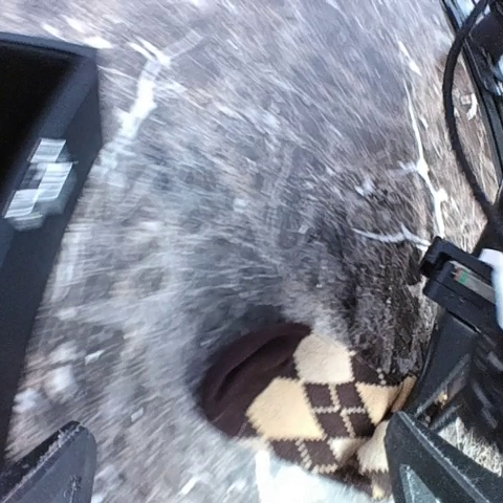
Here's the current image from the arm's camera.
(1) Would the left arm have the shorter reach to the black box at (17, 94), if arms stood at the photo's left and right edges?
Solution: yes
(2) From which side should air be blown at the black box at (17, 94) to move it away from the photo's middle, left or right?
Solution: right
